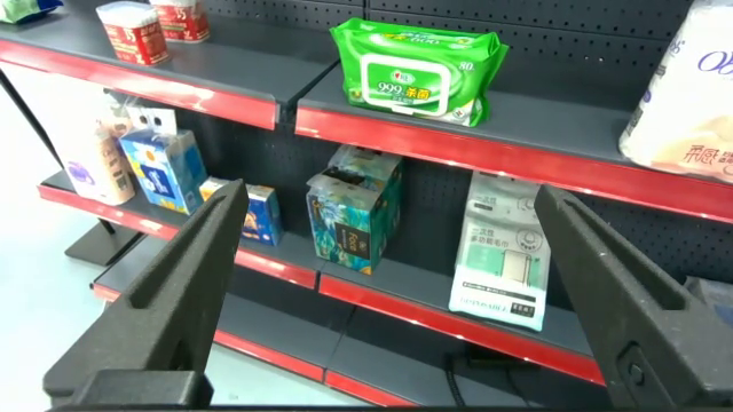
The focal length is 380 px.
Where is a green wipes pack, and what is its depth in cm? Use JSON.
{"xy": [418, 72], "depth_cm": 45.2}
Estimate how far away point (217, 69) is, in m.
0.598
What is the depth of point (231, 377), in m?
1.070
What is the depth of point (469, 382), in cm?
97.9
